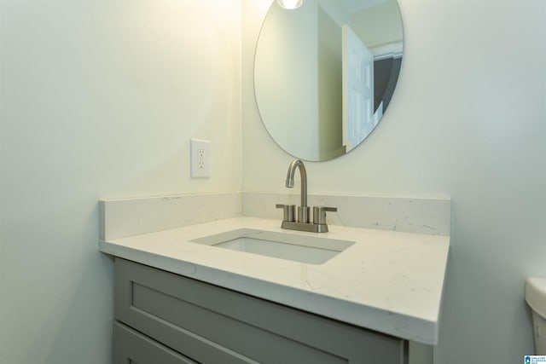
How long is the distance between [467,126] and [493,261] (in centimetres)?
38

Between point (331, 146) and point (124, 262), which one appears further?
point (331, 146)

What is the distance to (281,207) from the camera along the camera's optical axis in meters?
0.93

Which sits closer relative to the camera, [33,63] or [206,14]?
[33,63]

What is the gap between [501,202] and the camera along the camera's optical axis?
29.4 inches

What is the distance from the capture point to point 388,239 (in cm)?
75

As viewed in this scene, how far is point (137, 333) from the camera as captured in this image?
0.66 m

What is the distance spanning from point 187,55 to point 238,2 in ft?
1.41

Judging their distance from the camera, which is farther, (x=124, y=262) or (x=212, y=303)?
(x=124, y=262)

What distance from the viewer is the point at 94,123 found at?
70 centimetres

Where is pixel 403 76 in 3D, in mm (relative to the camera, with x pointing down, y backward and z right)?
(-326, -861, 404)

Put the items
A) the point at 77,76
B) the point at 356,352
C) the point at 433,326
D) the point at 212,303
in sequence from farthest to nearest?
the point at 77,76 → the point at 212,303 → the point at 356,352 → the point at 433,326

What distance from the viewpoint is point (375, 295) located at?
38 cm

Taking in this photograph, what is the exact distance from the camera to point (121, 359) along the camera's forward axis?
69 cm

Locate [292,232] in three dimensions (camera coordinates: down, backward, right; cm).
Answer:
(15, -85, 6)

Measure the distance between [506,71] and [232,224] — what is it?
2.97 ft

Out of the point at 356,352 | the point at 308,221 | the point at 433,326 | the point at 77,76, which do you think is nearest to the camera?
the point at 433,326

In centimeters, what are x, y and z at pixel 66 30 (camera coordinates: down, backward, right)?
(-35, -65, -48)

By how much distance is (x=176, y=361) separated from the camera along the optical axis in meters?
0.57

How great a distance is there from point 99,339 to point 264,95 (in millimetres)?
954

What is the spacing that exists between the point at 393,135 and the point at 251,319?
0.69 metres

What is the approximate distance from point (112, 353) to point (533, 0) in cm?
142

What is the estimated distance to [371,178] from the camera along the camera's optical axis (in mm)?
909
